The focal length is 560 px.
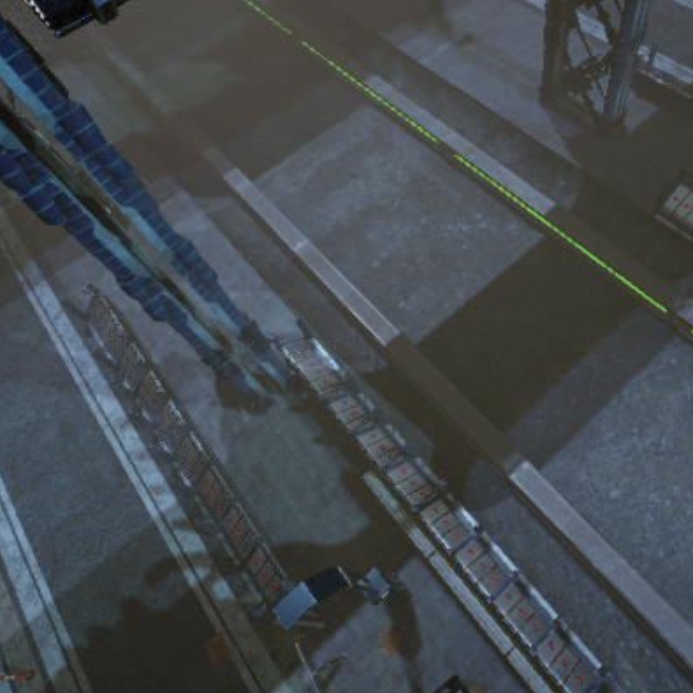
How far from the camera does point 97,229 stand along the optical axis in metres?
9.15

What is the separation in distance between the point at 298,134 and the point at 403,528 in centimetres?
1587

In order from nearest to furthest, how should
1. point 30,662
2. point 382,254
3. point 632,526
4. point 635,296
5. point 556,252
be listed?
point 632,526, point 30,662, point 635,296, point 556,252, point 382,254

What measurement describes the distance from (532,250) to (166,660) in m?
14.7

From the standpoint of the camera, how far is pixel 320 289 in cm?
1870

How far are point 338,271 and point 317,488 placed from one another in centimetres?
679

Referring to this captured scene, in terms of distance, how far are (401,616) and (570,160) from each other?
46.7 feet

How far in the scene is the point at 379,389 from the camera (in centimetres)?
1625

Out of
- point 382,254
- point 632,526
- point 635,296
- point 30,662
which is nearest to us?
point 632,526

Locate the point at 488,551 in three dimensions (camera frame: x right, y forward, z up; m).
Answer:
(3.32, 12.95, -4.68)

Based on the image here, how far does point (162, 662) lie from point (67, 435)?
679cm

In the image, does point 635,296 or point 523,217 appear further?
point 523,217

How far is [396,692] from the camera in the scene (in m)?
12.5

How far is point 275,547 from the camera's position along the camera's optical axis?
1421 cm

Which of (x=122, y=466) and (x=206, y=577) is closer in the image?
(x=206, y=577)

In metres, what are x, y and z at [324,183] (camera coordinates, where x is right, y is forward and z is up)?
(-0.71, 20.75, 6.07)

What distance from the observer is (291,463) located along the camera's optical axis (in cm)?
1525

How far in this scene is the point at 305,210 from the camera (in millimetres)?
20398

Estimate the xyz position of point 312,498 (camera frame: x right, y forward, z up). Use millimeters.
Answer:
(-756, 14709, -3777)

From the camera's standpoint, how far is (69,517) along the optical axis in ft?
52.9

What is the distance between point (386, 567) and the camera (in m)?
13.6

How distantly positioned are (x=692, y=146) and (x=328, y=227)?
12374mm

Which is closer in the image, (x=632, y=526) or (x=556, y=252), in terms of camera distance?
(x=632, y=526)
